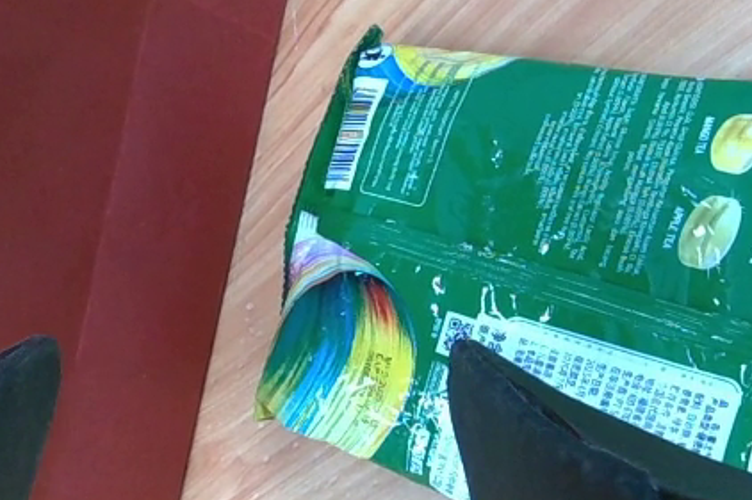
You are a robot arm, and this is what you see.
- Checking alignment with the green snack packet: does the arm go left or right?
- right
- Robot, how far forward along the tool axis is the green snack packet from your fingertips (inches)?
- 1.4 in
